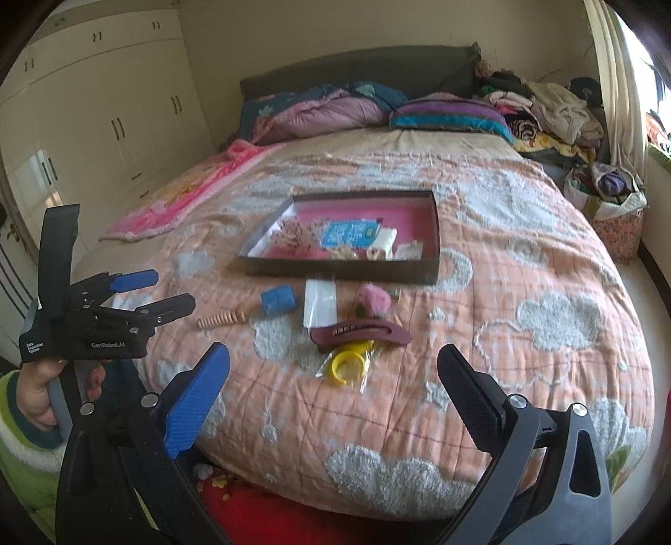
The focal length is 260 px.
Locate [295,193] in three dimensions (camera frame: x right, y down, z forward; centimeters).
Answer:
(-9.6, -20.6, 62.7)

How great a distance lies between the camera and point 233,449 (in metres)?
0.235

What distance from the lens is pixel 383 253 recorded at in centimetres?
32.0

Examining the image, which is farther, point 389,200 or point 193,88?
point 193,88

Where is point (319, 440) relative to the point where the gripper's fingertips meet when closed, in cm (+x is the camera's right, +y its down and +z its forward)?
(-1.5, 12.3, 8.1)

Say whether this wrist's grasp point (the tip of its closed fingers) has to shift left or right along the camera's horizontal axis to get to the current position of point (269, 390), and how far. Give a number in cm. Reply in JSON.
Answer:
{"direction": "left", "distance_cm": 7.1}

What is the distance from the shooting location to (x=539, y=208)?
0.401m

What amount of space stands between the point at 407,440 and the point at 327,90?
1.687 m

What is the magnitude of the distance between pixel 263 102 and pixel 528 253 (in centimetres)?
158.8

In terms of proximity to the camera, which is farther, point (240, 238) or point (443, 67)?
point (443, 67)

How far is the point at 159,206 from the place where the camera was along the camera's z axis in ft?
2.905

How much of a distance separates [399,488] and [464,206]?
1.547 feet

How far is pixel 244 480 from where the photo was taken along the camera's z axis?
0.891 ft

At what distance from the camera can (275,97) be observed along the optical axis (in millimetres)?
1297

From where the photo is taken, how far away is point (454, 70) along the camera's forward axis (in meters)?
1.341

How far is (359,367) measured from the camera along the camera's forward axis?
25.3 cm

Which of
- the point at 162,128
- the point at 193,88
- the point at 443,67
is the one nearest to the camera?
the point at 443,67

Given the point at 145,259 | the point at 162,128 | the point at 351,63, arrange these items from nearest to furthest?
the point at 145,259 → the point at 351,63 → the point at 162,128

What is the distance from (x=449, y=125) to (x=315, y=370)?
1.229 m

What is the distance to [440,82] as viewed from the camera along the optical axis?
1.442 m

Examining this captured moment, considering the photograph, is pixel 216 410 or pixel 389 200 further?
pixel 389 200

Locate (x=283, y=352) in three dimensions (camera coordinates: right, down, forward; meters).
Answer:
(-0.059, 0.092, 0.290)

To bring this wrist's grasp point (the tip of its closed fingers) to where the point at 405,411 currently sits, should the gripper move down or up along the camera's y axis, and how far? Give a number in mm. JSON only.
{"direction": "down", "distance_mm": 92}

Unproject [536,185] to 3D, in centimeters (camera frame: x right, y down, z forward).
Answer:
(53.5, -23.5, 49.1)

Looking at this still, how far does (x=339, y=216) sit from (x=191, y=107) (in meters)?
2.913

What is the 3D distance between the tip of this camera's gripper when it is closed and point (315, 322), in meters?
0.172

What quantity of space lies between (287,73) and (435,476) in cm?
261.0
